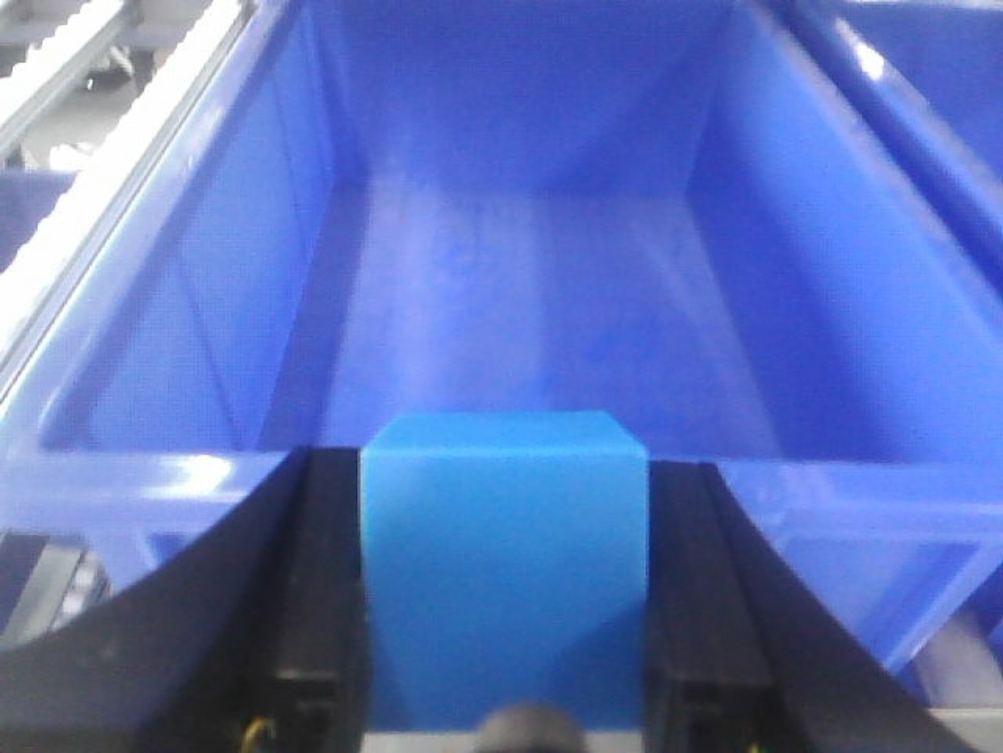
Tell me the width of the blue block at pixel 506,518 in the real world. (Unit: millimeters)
Approx. 34mm
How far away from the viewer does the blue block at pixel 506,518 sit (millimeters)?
Approx. 92mm
